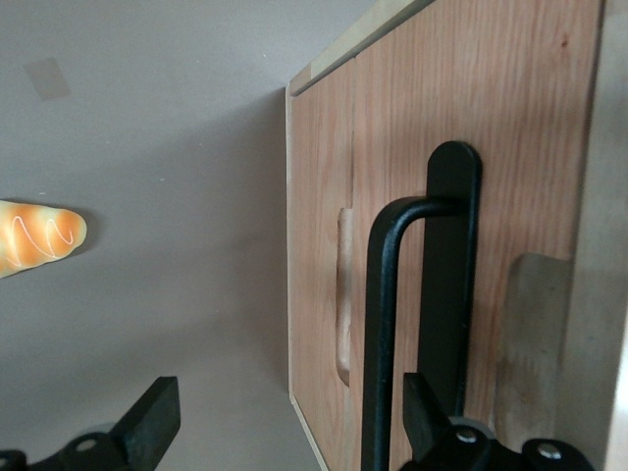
What's the camera depth reading for the top drawer at (520, 147)?

Somewhere near 118 millimetres.

How far in the gripper's pointing direction does the recessed grip at (343, 294) lie beyond the fingertips?

Looks like 98 millimetres.

From the wrist camera, does the top drawer at (520, 147) show up left or right of the gripper?

Right, that's it.

Relative to my gripper, is the recessed grip at (343, 294) on the left or the right?

Going by the photo, right.

how far is the top drawer at (520, 147) off the gripper line vertically in the hand cam

That's 88 millimetres up, gripper frame.

